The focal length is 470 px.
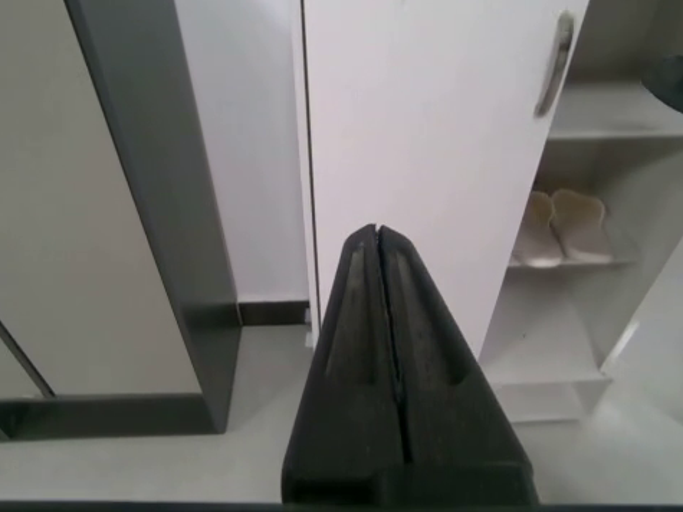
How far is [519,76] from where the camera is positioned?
1.427ft

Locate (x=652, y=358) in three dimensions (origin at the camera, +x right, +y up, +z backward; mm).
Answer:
(443, -147, -684)

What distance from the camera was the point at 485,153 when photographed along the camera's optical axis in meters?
0.49

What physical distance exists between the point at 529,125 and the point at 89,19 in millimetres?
404

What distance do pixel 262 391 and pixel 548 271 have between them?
23.45 inches

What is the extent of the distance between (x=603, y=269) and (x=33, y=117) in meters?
0.79

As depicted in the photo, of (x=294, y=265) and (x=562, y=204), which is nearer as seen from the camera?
(x=562, y=204)

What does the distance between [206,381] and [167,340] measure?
122mm

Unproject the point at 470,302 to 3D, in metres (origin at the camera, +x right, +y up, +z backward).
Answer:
(0.169, -0.062, -0.633)

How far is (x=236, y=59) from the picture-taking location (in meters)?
0.68

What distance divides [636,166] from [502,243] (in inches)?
10.95

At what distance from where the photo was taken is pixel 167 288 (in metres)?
0.59

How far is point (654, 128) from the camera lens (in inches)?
21.67

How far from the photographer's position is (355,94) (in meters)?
0.44

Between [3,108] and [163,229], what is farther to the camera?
[163,229]

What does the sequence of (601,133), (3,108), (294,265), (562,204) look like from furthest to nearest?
1. (294,265)
2. (562,204)
3. (601,133)
4. (3,108)

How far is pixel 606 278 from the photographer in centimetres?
75.9

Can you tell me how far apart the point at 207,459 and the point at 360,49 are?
71.2 centimetres

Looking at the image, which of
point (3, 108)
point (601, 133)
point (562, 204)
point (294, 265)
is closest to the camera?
point (3, 108)

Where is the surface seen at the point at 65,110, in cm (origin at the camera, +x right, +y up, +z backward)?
(-25.2, 13.3, -43.6)

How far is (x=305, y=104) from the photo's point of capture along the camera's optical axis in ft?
1.45

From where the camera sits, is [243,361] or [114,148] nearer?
[114,148]

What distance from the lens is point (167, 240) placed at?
580 mm
